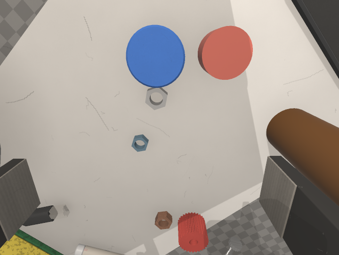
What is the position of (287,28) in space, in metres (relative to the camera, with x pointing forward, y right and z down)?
(0.139, 0.085, -0.071)

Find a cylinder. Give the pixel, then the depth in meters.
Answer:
(155, 56), 0.126 meters

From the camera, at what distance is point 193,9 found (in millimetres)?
135

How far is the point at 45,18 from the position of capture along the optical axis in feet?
0.451

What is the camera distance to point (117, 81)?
0.154 metres

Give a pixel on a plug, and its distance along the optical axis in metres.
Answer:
[47,214], 0.193 metres

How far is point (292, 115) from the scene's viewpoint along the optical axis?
0.151 meters

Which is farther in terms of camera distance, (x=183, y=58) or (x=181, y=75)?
(x=181, y=75)

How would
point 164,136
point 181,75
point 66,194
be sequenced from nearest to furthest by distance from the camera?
point 181,75 → point 164,136 → point 66,194

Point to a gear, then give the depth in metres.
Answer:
[192,231], 0.187 metres

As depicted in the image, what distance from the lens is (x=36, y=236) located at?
0.728 feet

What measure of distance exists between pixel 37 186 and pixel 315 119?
0.251 m

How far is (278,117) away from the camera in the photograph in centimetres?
15.9

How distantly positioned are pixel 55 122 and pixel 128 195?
9.7cm

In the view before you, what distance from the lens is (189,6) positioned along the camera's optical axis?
0.134 metres

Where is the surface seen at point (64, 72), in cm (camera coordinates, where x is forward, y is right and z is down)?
(15.2, -8.2, -4.3)

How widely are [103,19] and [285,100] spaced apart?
0.154 meters

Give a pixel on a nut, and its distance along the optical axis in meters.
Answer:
[138,147], 0.173 meters

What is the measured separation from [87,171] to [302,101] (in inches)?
7.89

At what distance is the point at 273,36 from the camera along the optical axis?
141 millimetres

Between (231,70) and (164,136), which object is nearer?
(231,70)
